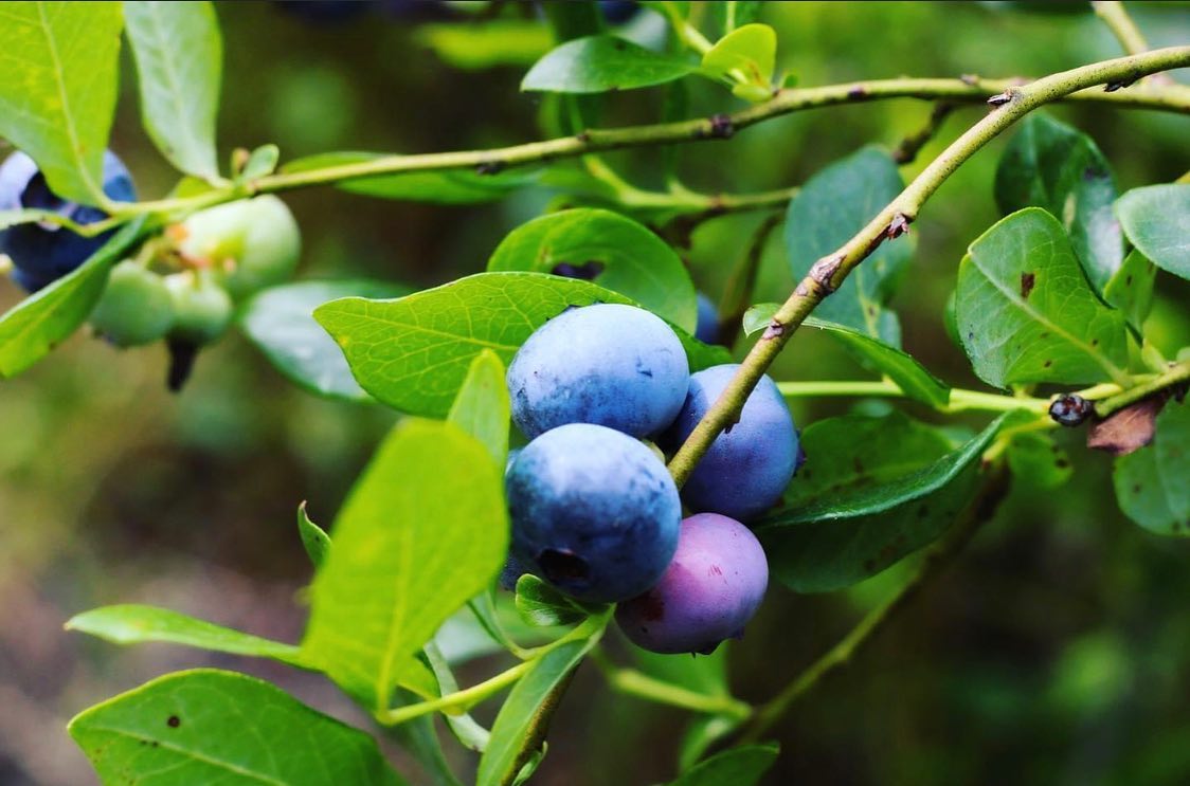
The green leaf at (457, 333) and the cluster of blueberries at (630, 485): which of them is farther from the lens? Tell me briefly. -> Farther: the green leaf
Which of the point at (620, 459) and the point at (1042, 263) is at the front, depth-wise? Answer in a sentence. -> The point at (620, 459) is nearer the lens.
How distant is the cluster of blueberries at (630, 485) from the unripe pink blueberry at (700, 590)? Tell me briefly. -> Estimated: 1.4 centimetres.
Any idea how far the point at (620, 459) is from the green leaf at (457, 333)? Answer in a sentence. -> It comes to 2.7 centimetres.
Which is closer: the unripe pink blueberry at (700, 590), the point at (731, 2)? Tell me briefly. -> Closer: the unripe pink blueberry at (700, 590)
